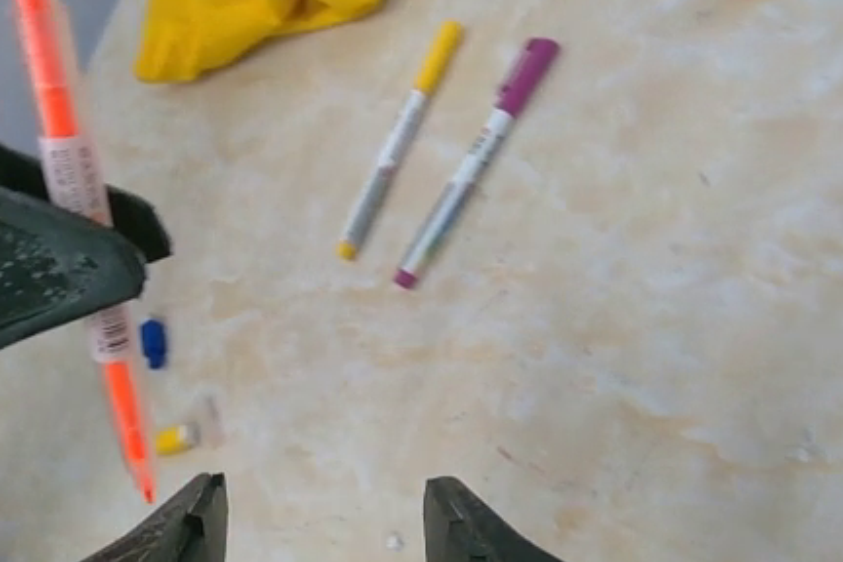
How far must the fingertips go to be at the orange pen at (71,166)?

Approx. 7.7 centimeters.

How far must the fingertips go to be at the yellow cap at (449,38)?

Approx. 34.5 centimeters.

How far must the fingertips go to be at the purple cap at (539,53)?

Approx. 30.6 centimeters.

